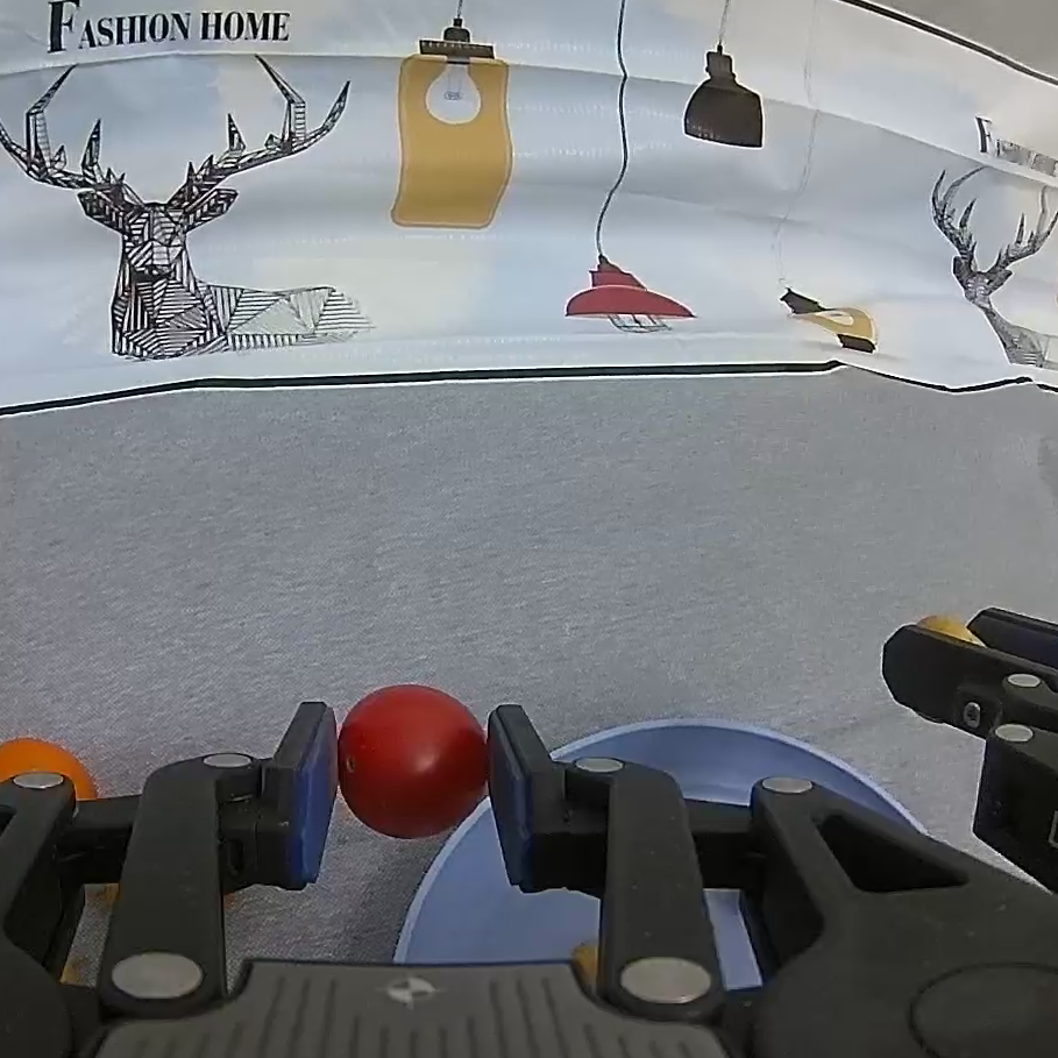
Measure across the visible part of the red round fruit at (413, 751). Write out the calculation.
Real size ≈ 2.8 cm
Endpoints: (413, 684), (413, 838)
Size in the image = 838 - 684 = 154 px
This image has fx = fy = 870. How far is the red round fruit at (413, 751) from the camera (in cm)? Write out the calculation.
Distance from the camera = focal length * real size / size in the image = 870 * 2.8 / 154 = 15.8 cm
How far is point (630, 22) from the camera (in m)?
0.437
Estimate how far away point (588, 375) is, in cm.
42.4
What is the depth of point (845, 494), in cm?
39.5
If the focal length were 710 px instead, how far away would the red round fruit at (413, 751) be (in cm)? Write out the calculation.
Distance from the camera = focal length * real size / size in the image = 710 * 2.8 / 154 = 12.9 cm
